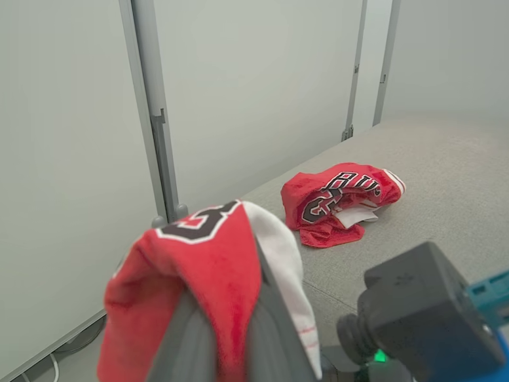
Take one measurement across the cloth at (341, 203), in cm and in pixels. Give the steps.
Physical size ≈ 18.6 cm
Endpoints: (286, 216), (405, 189)
Size in the image = √((405 - 286)² + (216 - 189)²) = 122 px
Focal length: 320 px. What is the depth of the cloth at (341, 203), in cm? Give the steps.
Depth = focal length · physical size / size in the image = 320 · 18.6 / 122 = 48.8 cm
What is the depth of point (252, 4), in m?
0.830
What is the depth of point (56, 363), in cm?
72.8
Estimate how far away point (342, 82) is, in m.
1.362
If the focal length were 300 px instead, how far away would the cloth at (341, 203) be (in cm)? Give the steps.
Depth = focal length · physical size / size in the image = 300 · 18.6 / 122 = 45.7 cm
